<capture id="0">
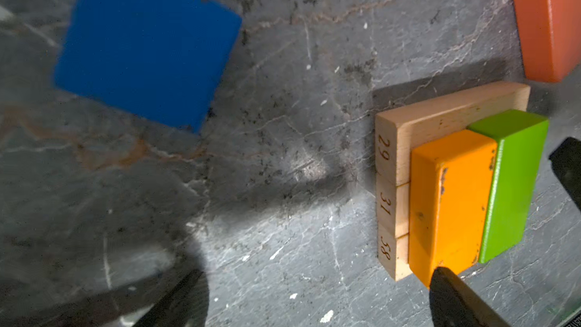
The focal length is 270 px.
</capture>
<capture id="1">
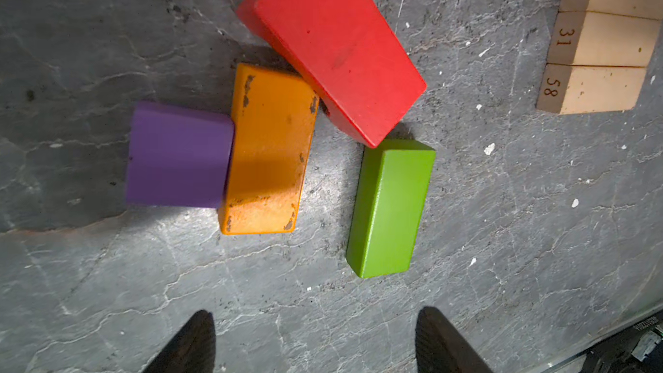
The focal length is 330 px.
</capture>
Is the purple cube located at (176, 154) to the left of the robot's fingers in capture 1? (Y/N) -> Y
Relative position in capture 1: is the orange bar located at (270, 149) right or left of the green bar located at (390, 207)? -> left
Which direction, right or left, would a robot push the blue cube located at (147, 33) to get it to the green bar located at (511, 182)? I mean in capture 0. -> right
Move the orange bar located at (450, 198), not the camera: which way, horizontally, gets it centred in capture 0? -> left
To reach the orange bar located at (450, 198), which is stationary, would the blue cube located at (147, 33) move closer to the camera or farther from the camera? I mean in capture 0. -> farther
